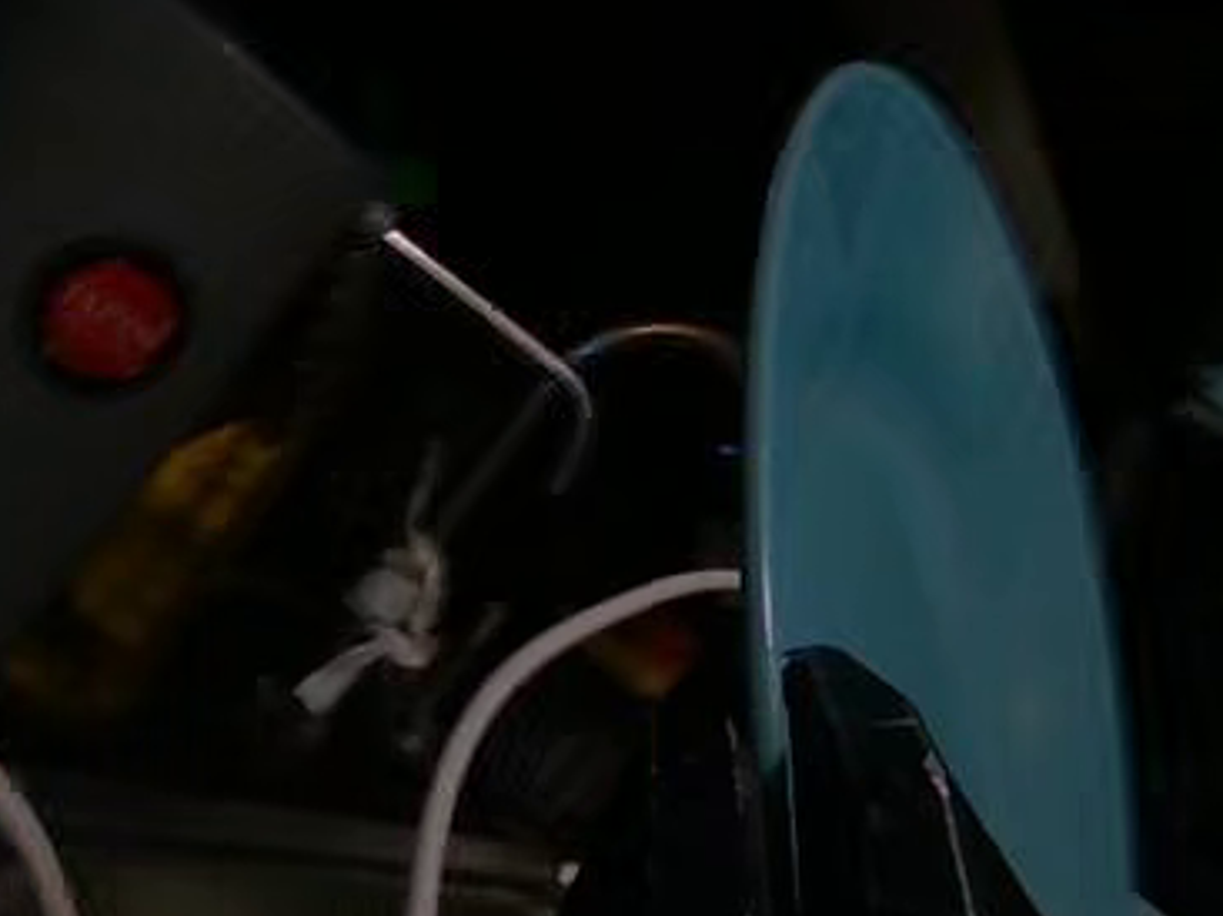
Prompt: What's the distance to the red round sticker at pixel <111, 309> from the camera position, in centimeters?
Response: The camera is separated from the red round sticker at pixel <111, 309> by 36.2 cm.

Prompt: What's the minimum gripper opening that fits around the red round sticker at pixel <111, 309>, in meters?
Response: The real width of the red round sticker at pixel <111, 309> is roughly 0.036 m.

